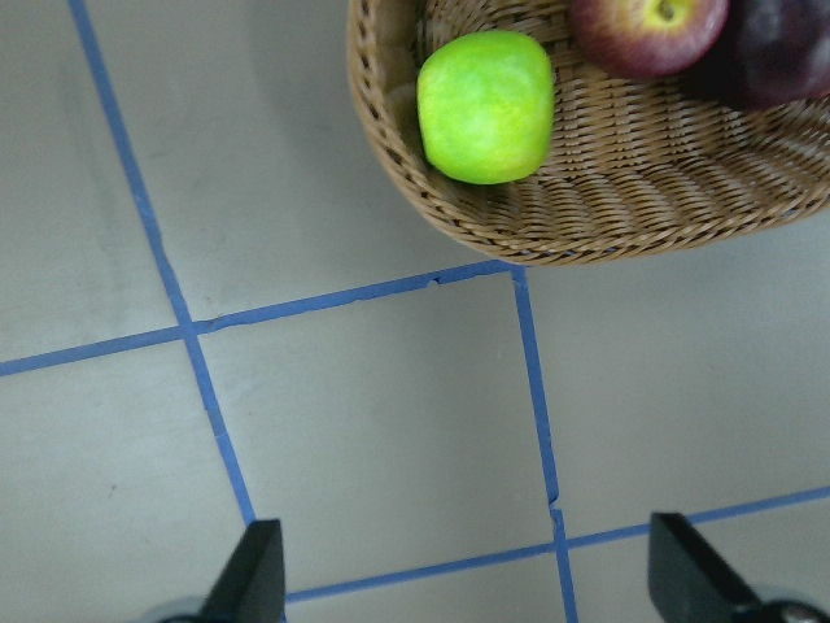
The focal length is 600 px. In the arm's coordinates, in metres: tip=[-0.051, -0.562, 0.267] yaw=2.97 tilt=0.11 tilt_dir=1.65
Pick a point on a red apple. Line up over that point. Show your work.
Red apple: at (641, 39)
Spot straight below the gripper: (424, 311)
Error right in the image ≈ 0.113 m
Error up in the image ≈ 0.158 m
Image right, in the arm's axes = (cos(yaw), sin(yaw)) = (cos(2.97), sin(2.97)) = (-0.985, 0.171)
Image up, in the arm's axes = (-sin(yaw), cos(yaw)) = (-0.171, -0.985)
Move = error right · image right + error up · image up = 0.113 · (-0.985, 0.171) + 0.158 · (-0.171, -0.985) = (-0.138, -0.136) m
Goal = tip + move = (-0.051, -0.562) + (-0.138, -0.136) = (-0.189, -0.698) m
Distance to move = √((-0.138)² + (-0.136)²) = 0.194 m
Lined up already (within 0.02 m)? 0.194 ≥ 0.02, so no
